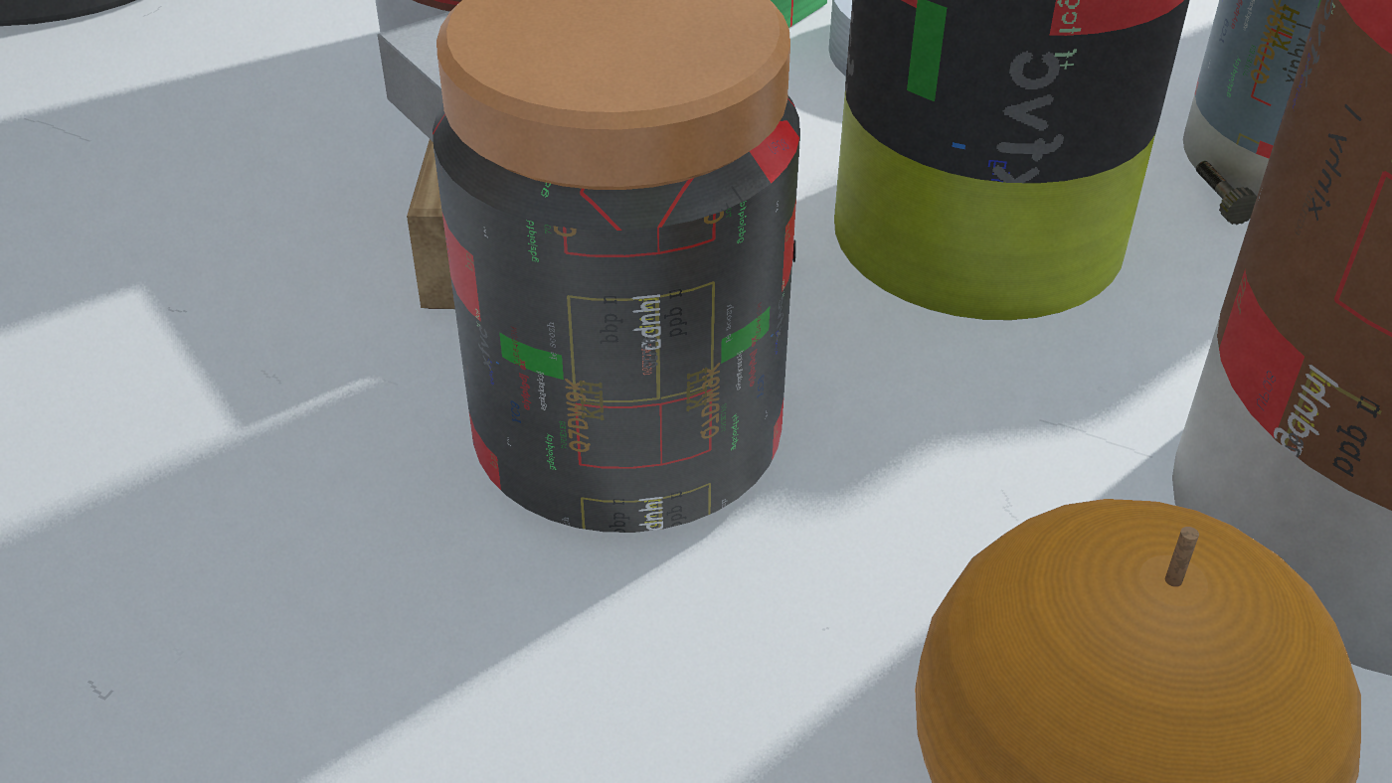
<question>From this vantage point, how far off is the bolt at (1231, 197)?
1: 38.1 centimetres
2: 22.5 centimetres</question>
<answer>1: 38.1 centimetres</answer>
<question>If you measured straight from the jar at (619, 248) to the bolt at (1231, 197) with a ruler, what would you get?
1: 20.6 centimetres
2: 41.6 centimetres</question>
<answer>1: 20.6 centimetres</answer>
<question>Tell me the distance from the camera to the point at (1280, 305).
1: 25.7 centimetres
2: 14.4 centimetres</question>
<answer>1: 25.7 centimetres</answer>
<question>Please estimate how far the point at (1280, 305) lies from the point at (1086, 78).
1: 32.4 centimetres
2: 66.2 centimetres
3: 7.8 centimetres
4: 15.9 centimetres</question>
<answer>3: 7.8 centimetres</answer>
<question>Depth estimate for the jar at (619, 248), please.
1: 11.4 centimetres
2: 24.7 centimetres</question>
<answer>2: 24.7 centimetres</answer>
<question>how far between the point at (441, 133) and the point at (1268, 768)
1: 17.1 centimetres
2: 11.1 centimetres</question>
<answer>1: 17.1 centimetres</answer>
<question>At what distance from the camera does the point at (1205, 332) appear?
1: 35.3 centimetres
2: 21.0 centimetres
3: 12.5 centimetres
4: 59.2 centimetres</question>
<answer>1: 35.3 centimetres</answer>
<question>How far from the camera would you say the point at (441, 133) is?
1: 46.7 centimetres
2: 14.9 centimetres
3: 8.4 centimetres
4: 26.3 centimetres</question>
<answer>4: 26.3 centimetres</answer>
